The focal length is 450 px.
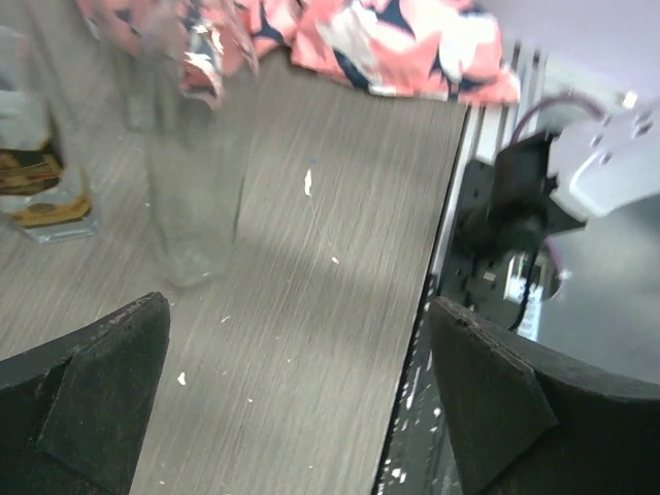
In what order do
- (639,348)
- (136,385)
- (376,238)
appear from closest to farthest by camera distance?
(136,385) < (376,238) < (639,348)

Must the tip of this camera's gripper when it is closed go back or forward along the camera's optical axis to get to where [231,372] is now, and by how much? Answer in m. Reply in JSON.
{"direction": "forward", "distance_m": 0.247}

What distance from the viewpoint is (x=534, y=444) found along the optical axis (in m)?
0.082

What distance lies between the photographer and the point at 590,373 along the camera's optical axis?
8.4cm

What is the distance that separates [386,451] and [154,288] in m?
0.261

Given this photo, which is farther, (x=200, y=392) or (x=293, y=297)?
(x=293, y=297)

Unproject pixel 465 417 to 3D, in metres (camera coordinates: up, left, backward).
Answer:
(-0.043, -0.034, -0.115)

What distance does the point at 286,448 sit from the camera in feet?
1.268

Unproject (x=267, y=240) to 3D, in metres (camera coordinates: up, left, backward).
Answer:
(0.007, 0.063, -0.447)

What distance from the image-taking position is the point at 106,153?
435 mm

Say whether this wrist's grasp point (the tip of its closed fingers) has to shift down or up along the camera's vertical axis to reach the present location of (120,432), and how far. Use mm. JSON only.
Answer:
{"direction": "down", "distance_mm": 27}

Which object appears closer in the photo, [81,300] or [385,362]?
[81,300]

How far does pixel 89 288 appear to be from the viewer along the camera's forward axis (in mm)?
389

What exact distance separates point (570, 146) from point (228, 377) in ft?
1.125

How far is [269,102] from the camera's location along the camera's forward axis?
0.502 meters

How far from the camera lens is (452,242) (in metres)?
0.489

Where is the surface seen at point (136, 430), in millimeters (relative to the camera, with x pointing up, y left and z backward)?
(-50, 53, -117)

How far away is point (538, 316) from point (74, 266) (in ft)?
1.550

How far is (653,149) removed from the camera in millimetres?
302

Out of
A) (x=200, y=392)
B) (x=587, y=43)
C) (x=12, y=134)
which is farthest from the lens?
(x=587, y=43)

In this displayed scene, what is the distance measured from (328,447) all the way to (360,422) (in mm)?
37

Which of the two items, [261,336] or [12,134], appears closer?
[12,134]

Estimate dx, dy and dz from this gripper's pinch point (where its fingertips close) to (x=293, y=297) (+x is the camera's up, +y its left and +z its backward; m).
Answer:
(-0.030, 0.025, -0.285)

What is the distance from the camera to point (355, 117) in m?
0.524

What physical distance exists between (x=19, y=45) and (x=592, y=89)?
2.203 feet

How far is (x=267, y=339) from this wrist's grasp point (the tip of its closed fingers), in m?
0.278

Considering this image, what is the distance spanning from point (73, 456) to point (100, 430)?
0.46 inches
